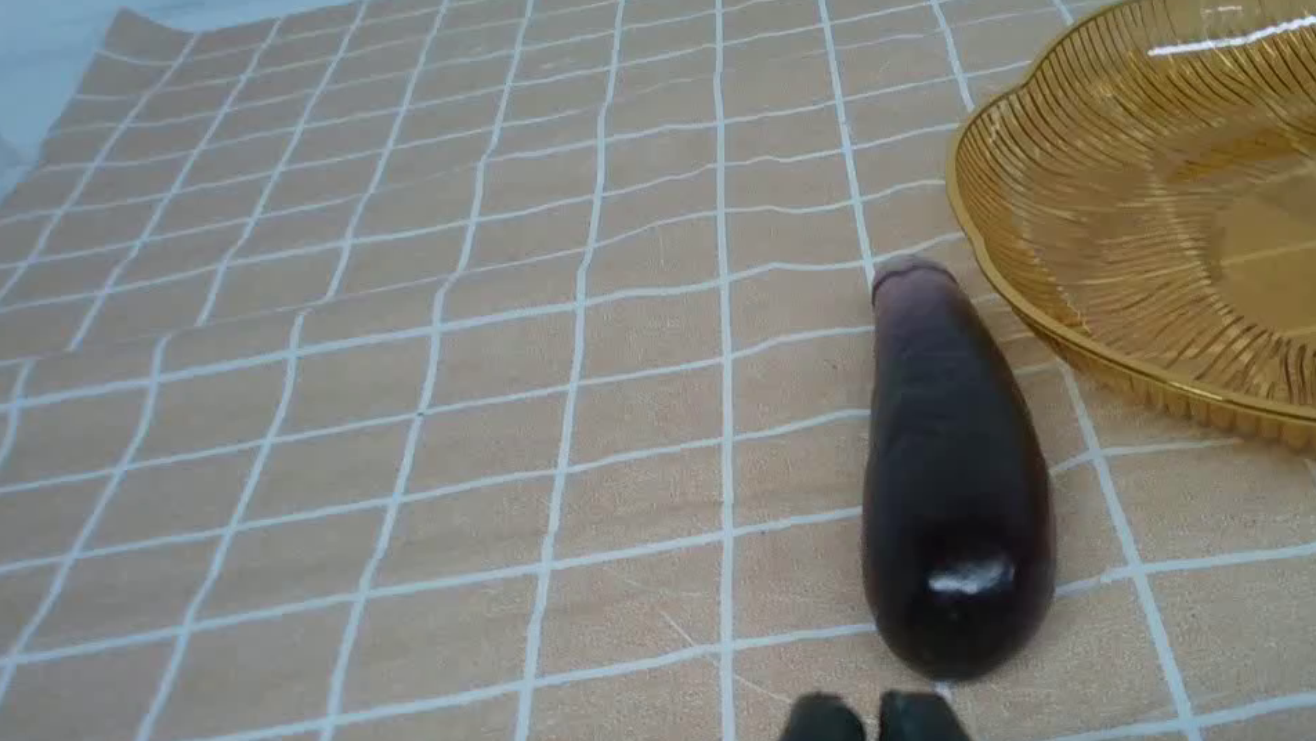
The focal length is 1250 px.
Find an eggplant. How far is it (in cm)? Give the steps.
Pixel: (954, 516)
Opposite edges: (867, 468), (1047, 468)
Size in pixels = 1047 - 867 = 180 px
True size ≈ 4.0 cm
Depth = focal length · true size / size in pixels = 1250 · 4.0 / 180 = 27.8 cm
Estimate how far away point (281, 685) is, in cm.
30.6
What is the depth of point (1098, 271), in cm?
36.7
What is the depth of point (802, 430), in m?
0.343
